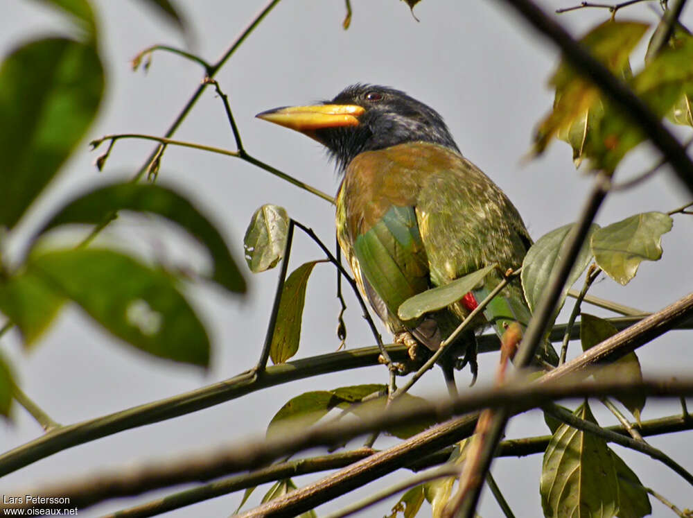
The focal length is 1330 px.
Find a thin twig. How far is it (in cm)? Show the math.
Position in the image: (220, 152)
Edges: (93, 141), (332, 197)
Size in pixels = √((332 - 93)² + (197 - 141)²) = 245 px
Physical size ≈ 11.2 cm
Distance from the camera = focal length × physical size / size in pixels = 1330 × 11.2 / 245 = 60.8 cm
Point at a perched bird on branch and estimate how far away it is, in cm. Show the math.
Position in the image: (415, 211)
Edges: (338, 96), (500, 333)
Size in pixels = √((500 - 338)² + (333 - 96)²) = 287 px
Physical size ≈ 16.1 cm
Distance from the camera = focal length × physical size / size in pixels = 1330 × 16.1 / 287 = 74.6 cm
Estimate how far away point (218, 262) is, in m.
0.333
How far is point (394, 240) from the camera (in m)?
0.724
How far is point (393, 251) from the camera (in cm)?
72.0
